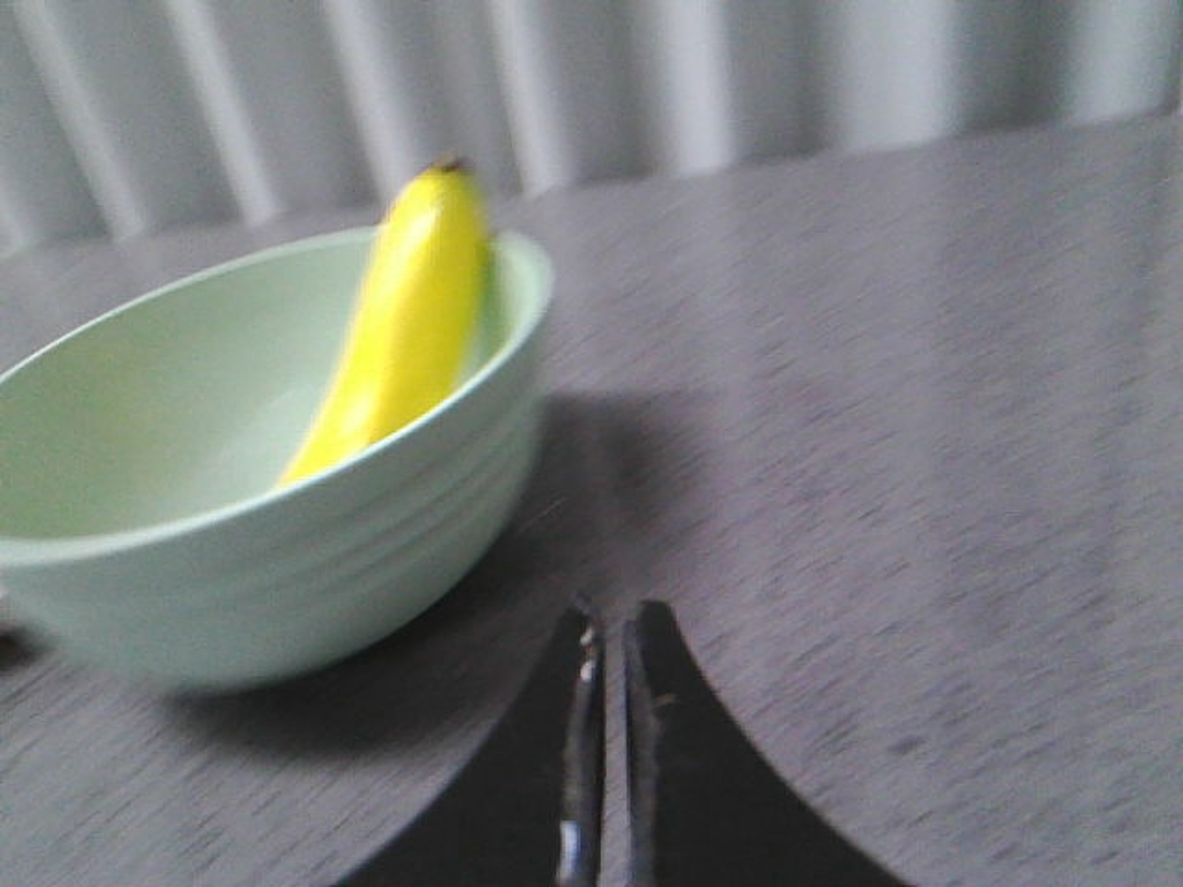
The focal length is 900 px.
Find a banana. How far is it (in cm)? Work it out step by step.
Location: (413, 324)
Opposite edges: (354, 317), (462, 359)
Span in the image = √((462 − 354)² + (359 − 317)²) = 116 px
Physical span ≈ 4.3 cm
Depth = focal length × physical span / span in the image = 900 × 4.3 / 116 = 33.4 cm
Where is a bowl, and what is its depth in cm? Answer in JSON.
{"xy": [158, 555], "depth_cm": 21.7}
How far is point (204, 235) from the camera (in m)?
0.80
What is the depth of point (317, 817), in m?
0.25
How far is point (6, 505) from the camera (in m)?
0.30
